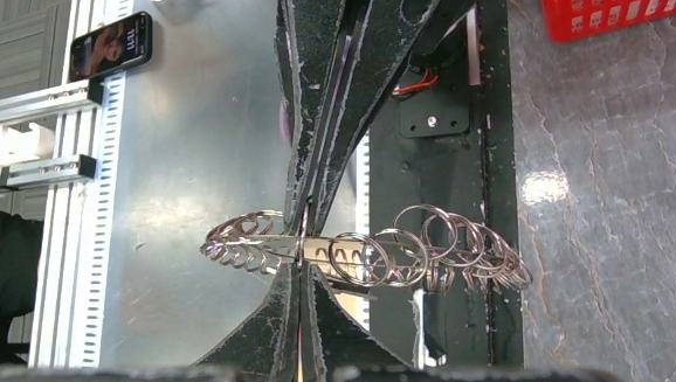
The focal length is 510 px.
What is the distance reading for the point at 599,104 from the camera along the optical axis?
479 millimetres

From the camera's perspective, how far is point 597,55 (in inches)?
19.27

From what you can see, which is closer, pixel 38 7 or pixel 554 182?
pixel 554 182

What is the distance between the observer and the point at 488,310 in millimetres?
473

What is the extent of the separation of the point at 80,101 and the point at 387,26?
67.1 centimetres

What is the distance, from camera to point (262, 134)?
59.6 centimetres

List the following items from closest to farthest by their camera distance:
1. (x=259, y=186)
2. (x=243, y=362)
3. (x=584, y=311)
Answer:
1. (x=243, y=362)
2. (x=584, y=311)
3. (x=259, y=186)

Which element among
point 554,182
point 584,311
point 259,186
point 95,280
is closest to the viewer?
point 584,311

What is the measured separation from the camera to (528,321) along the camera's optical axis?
45.8 cm

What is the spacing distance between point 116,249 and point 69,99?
9.05 inches

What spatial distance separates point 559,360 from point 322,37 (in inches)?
16.14

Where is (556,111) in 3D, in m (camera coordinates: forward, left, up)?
(0.491, -0.205, 0.074)

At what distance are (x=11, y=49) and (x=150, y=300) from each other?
205.5cm

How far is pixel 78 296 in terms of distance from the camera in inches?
25.14

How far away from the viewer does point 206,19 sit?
0.666 meters

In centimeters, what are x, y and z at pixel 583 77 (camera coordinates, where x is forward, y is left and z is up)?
(48.9, -22.8, 10.5)

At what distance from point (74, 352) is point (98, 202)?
0.651 ft

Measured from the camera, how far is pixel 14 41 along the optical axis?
210.7 cm

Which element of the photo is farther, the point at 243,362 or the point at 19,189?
the point at 19,189

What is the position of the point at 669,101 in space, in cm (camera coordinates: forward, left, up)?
(46.0, -28.9, 7.8)

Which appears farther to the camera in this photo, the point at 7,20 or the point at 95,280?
the point at 7,20

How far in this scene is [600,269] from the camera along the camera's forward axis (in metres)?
0.448

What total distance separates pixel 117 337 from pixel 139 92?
0.325 m
